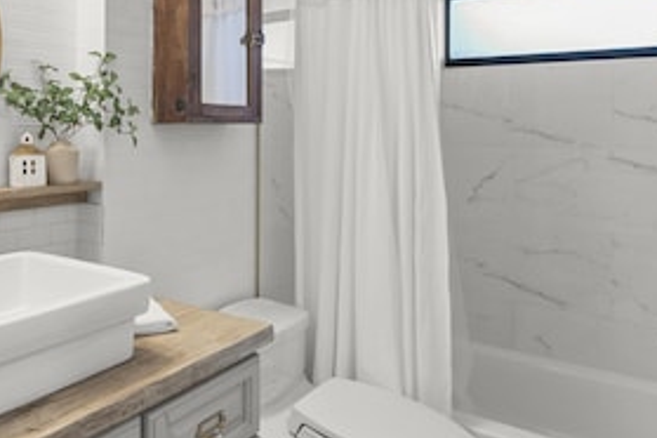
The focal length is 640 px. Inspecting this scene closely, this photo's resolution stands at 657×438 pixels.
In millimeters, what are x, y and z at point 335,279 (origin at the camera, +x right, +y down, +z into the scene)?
(-1, 189, 2238)

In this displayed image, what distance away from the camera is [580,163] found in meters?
2.75

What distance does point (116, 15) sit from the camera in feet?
5.27

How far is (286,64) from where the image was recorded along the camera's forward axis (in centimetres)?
243

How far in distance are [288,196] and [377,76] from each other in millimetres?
671

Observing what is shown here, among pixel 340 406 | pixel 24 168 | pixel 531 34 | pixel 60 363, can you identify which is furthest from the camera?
pixel 531 34

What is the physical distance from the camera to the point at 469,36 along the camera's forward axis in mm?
2945

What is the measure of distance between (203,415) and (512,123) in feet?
6.73

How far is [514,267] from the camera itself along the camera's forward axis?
2908mm

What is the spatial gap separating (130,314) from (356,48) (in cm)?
133

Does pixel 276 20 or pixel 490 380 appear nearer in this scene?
pixel 276 20

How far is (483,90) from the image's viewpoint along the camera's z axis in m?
2.87

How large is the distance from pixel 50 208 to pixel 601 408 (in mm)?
2152

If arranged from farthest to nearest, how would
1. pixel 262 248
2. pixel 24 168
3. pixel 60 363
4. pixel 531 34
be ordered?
pixel 531 34 → pixel 262 248 → pixel 24 168 → pixel 60 363

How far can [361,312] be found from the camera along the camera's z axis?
219cm

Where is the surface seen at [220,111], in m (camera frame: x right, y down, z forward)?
(-0.33, -0.32, 1.87)

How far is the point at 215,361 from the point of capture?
3.82 feet

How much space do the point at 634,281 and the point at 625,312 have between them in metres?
0.12

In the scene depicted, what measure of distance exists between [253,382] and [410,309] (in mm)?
932

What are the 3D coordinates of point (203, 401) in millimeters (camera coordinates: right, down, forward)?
(-229, 319, 1163)

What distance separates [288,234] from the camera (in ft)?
8.33

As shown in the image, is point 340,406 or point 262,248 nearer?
point 340,406

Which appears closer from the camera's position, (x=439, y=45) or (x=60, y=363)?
(x=60, y=363)
